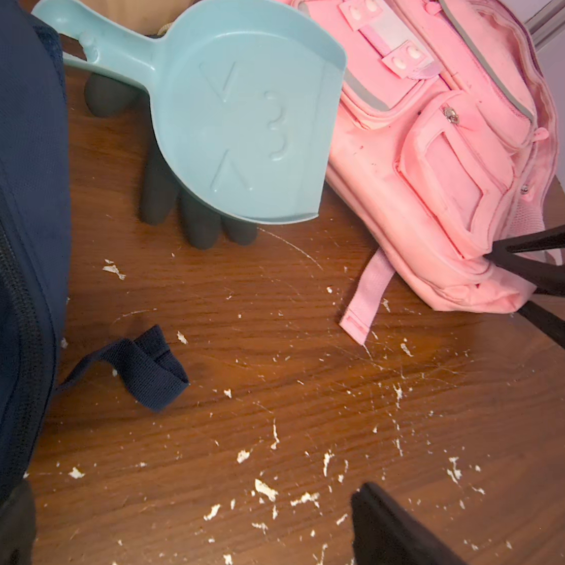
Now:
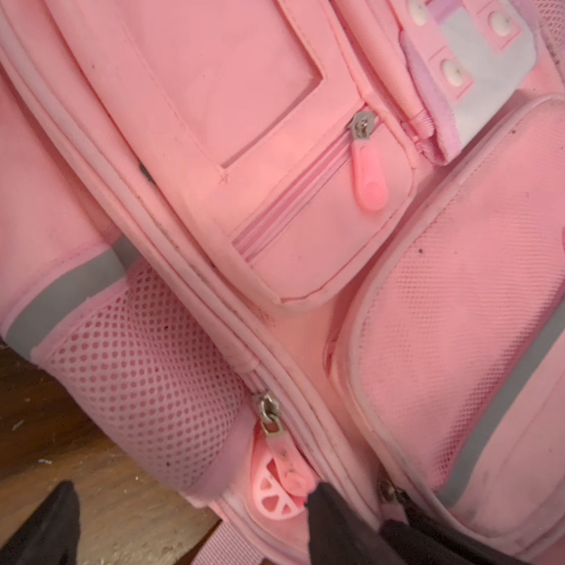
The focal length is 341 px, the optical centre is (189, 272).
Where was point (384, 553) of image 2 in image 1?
on the gripper
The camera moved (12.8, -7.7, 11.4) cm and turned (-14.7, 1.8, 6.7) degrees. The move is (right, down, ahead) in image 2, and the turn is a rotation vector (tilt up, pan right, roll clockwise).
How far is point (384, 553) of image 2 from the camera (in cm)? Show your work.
Match in image 1: it moves with the camera, so can't triangulate
Estimated depth ≈ 6.4 cm
